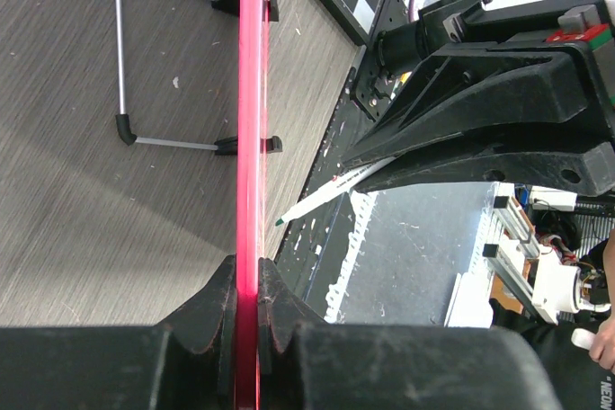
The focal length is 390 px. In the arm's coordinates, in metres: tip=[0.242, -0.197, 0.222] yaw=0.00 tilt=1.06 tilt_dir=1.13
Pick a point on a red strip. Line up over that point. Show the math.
Red strip: pixel (254, 22)
Spot straight below the gripper: (93, 246)
Error right in the picture ≈ -0.026 m (measured parallel to the ground, though from here the point appears right of the landing spot)
Error up in the picture ≈ 0.069 m
Picture right, in the arm's axes = (cos(yaw), sin(yaw)) = (cos(0.00), sin(0.00)) = (1.000, 0.000)
Picture up, in the arm's axes = (-sin(yaw), cos(yaw)) = (0.000, 1.000)
Move = error right * picture right + error up * picture up = -0.026 * (1.000, 0.000) + 0.069 * (0.000, 1.000) = (-0.026, 0.069) m
New position = tip + move = (0.242, -0.197) + (-0.026, 0.069) = (0.216, -0.128) m
Length of the move = sqrt((-0.026)^2 + 0.069^2) = 0.074 m
Lined up before the move (within 0.02 m)? 0.074 >= 0.02, so no
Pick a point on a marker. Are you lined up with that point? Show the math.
Marker: pixel (341, 184)
Spot straight below the gripper: (93, 246)
Error right in the picture ≈ 0.095 m
Error up in the picture ≈ 0.041 m
Picture right, in the arm's axes = (cos(yaw), sin(yaw)) = (cos(0.00), sin(0.00)) = (1.000, 0.000)
Picture up, in the arm's axes = (-sin(yaw), cos(yaw)) = (0.000, 1.000)
Move = error right * picture right + error up * picture up = 0.095 * (1.000, 0.000) + 0.041 * (0.000, 1.000) = (0.095, 0.041) m
New position = tip + move = (0.242, -0.197) + (0.095, 0.041) = (0.337, -0.156) m
Length of the move = sqrt(0.095^2 + 0.041^2) = 0.103 m
Lined up (within 0.02 m)? 0.103 >= 0.02, so no
